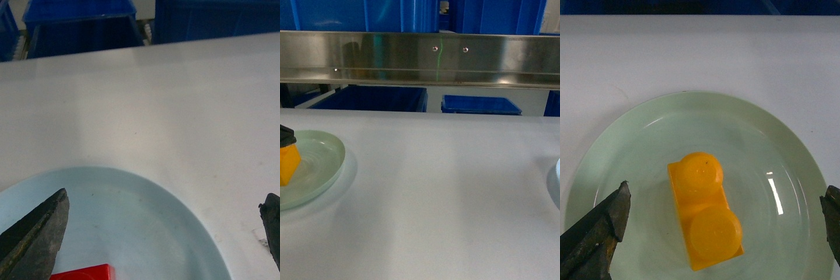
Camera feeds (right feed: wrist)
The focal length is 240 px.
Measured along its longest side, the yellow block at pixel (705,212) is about 6 cm.
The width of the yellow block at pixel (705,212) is 3 cm.
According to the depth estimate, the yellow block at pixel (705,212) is 12 cm from the camera.
